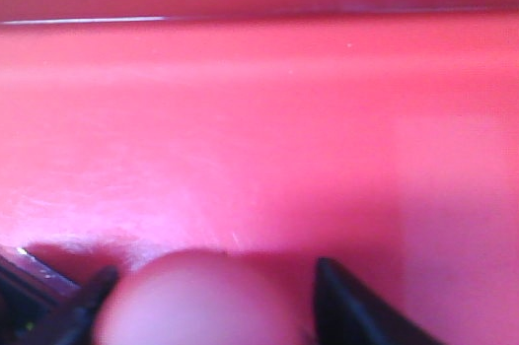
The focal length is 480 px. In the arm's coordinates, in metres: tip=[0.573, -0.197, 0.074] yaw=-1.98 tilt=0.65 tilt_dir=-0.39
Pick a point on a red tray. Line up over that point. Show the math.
Red tray: at (286, 123)
Where the gripper would land: (226, 300)
Error right in the image ≈ 0.022 m
Error up in the image ≈ 0.060 m
Image right, in the arm's axes = (cos(yaw), sin(yaw)) = (cos(-1.98), sin(-1.98)) = (-0.398, -0.917)
Image up, in the arm's axes = (-sin(yaw), cos(yaw)) = (0.917, -0.398)
Move = error right · image right + error up · image up = 0.022 · (-0.398, -0.917) + 0.060 · (0.917, -0.398) = (0.046, -0.044) m
New position = tip + move = (0.573, -0.197) + (0.046, -0.044) = (0.619, -0.241) m
Distance to move = √(0.046² + (-0.044)²) = 0.064 m
Lined up to begin with (within 0.02 m)? 0.064 ≥ 0.02, so no
